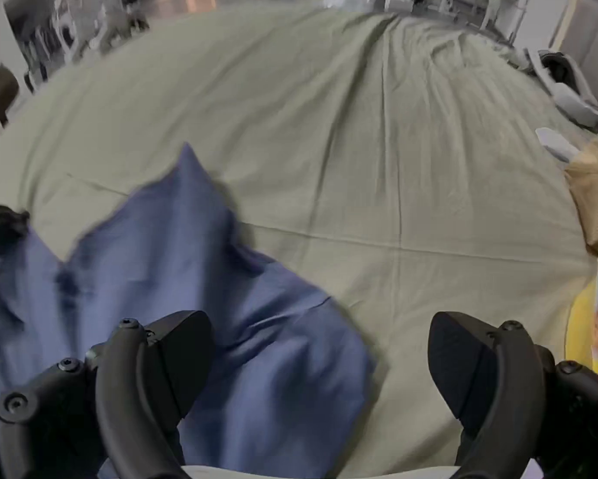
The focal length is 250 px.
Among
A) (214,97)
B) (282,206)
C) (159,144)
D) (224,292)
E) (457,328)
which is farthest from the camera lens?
(214,97)

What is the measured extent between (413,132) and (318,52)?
23.0cm

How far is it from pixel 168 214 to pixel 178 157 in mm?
77

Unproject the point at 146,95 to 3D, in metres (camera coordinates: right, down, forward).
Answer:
(-0.246, -0.213, 0.293)

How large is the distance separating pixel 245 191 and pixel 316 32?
403 mm

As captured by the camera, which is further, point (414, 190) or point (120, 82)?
point (120, 82)

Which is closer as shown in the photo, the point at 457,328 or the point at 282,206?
the point at 457,328

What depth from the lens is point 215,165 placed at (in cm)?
22.4

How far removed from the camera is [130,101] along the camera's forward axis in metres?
0.29

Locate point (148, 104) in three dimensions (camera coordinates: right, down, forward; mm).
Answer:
(-227, -187, 281)

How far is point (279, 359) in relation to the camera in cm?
13.7

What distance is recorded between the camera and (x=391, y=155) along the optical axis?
22.2 cm

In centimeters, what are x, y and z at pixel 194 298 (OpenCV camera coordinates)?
(-7.0, 4.1, 15.6)

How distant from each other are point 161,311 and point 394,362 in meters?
0.17

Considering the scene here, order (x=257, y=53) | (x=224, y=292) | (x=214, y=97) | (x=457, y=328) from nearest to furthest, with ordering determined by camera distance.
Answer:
(x=457, y=328) < (x=224, y=292) < (x=214, y=97) < (x=257, y=53)

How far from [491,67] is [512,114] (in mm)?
200

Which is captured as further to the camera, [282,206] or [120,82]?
[120,82]

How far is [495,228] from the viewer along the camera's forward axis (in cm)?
18.4

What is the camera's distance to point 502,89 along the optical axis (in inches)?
11.39

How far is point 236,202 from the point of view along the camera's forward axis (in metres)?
0.20

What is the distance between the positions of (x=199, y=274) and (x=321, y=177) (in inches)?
5.08

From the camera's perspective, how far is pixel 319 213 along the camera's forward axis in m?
0.20

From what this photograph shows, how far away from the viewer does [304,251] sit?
0.19m
